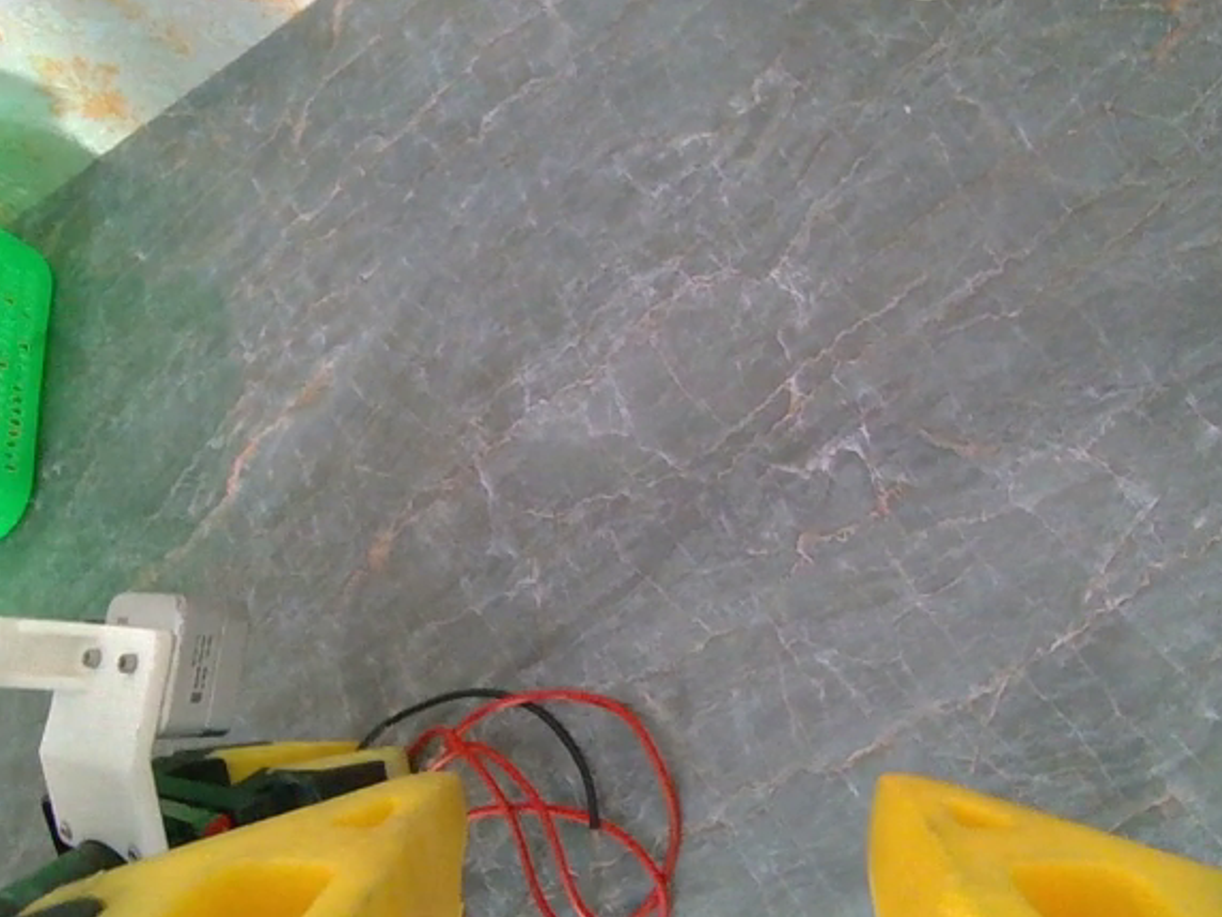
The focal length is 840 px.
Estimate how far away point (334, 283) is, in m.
0.421
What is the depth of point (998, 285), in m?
0.274
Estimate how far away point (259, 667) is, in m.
0.387
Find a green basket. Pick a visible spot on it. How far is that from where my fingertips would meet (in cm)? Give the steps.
Where the fingertips would meet: pixel (670, 814), depth: about 9.3 cm
Green basket: pixel (9, 270), depth: about 50.6 cm
Forward = object depth - fingertip depth = 50.6 - 9.3 = 41.3 cm
Right of the fingertips: about -40.3 cm
Down from the fingertips: about -17.5 cm
Straight-line distance = sqrt(forward^2 + right^2 + down^2) = sqrt(41.3^2 + (-40.3)^2 + (-17.5)^2) = 60.3 cm
